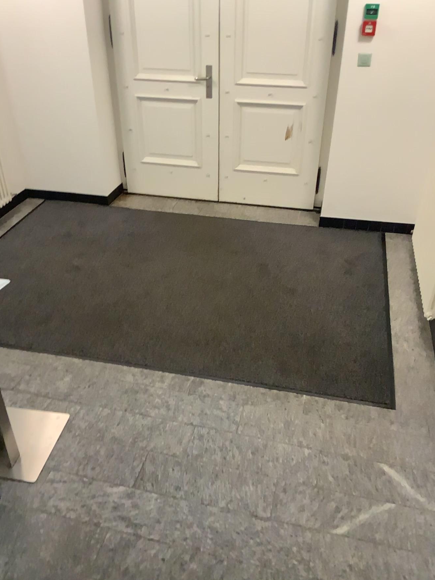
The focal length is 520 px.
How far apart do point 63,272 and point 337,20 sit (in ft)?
8.52

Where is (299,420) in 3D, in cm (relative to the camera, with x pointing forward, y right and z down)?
(261, 41, 65)

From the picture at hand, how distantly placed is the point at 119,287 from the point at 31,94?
1920mm

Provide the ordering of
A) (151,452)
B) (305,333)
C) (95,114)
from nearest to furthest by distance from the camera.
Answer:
(151,452) < (305,333) < (95,114)

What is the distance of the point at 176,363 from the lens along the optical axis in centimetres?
297

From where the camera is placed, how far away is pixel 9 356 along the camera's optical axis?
303cm

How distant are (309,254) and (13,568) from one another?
283 centimetres

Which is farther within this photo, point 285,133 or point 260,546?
point 285,133

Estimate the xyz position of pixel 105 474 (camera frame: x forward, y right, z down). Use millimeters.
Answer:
(2333, -500, 821)

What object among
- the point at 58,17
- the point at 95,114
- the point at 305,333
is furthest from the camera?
the point at 95,114

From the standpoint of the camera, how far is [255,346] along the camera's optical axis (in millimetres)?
3094

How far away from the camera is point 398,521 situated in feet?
7.07

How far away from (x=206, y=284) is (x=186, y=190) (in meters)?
1.42

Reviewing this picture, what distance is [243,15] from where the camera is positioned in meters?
3.89

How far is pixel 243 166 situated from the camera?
453 centimetres

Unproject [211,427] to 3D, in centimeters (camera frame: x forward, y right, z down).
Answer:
(257, -3, 67)

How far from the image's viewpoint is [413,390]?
2782mm

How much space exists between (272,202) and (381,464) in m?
2.75

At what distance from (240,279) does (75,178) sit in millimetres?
1950

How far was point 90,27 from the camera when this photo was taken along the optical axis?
4009mm

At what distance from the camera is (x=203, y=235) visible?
4302mm

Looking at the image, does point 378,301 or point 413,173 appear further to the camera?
point 413,173

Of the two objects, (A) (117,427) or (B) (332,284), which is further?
(B) (332,284)
